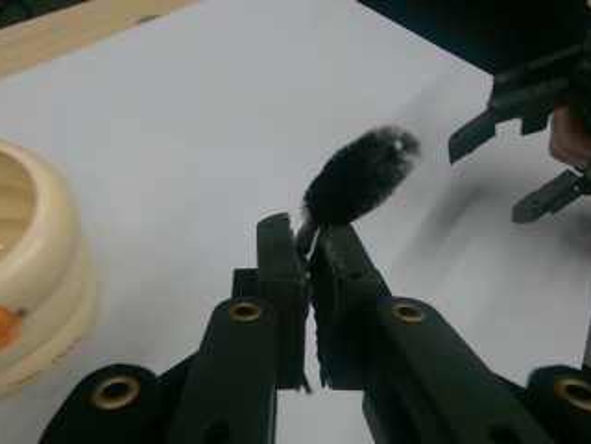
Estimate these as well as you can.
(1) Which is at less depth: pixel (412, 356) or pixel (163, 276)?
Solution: Pixel (412, 356)
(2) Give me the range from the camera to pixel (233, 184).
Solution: 324mm
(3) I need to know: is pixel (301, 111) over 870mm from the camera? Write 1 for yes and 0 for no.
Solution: 0
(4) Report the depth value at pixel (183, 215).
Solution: 294mm
